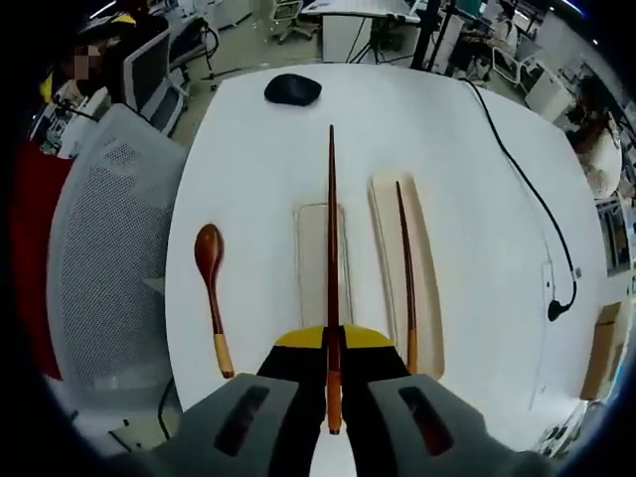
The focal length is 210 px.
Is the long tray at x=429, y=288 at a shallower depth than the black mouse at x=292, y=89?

yep

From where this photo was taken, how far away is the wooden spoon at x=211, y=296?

20.3 centimetres

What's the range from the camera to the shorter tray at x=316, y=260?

21.9 centimetres

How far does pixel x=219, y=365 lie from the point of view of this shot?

18.0 centimetres

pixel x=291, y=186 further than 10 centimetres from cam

yep

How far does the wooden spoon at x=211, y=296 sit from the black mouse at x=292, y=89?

32.0 centimetres

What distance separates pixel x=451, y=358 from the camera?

18.2 centimetres

